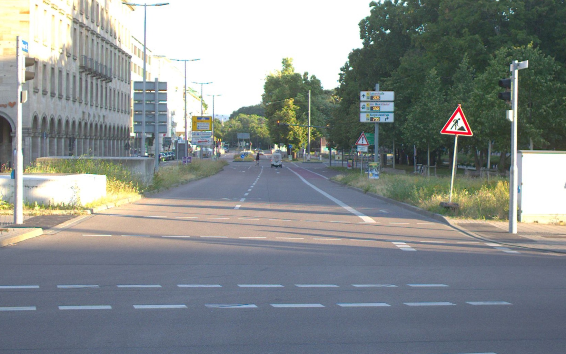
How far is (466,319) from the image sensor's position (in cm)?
1176

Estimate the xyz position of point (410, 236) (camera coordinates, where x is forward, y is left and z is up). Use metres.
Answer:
(24.54, -2.64, -1.23)

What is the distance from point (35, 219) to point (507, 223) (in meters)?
11.2

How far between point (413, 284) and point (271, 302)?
2.97 m

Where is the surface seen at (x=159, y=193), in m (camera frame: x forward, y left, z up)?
(39.82, 4.14, -0.54)

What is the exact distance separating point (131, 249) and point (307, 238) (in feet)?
14.6

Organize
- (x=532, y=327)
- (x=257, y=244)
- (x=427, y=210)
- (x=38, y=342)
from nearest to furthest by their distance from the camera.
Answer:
(x=38, y=342) < (x=532, y=327) < (x=257, y=244) < (x=427, y=210)

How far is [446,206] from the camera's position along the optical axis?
32.0m

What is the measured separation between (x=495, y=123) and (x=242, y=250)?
22.7m

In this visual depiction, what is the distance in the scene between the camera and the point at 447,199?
35738mm

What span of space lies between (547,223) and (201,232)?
9.32 metres

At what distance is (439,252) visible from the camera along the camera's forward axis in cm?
2112

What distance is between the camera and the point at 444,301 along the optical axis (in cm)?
1308

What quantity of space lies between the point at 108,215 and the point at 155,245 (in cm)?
665

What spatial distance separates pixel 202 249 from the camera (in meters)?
19.9

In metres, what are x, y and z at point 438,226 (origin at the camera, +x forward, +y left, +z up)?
(28.18, -3.72, -1.16)

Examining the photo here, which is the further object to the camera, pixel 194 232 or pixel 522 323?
pixel 194 232

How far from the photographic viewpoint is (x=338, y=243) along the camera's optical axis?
22.4 metres

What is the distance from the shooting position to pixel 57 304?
12.4 metres

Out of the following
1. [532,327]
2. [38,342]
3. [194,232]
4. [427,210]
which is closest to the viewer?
[38,342]

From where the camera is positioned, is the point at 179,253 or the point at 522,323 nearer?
the point at 522,323

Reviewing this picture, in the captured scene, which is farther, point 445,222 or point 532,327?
point 445,222

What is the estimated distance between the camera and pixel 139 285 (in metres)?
14.5
